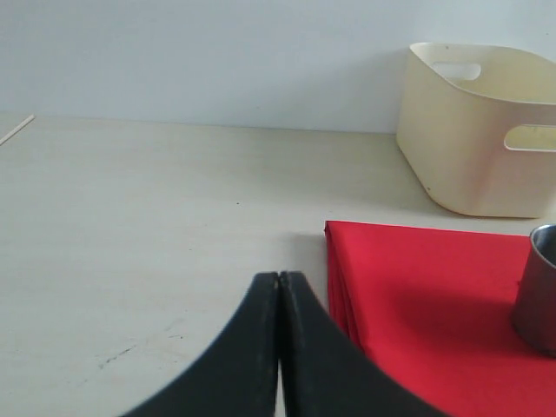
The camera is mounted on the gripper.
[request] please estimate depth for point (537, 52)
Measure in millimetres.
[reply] about 621mm
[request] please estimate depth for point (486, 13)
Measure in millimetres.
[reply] about 591mm
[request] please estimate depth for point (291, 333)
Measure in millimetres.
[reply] about 87mm
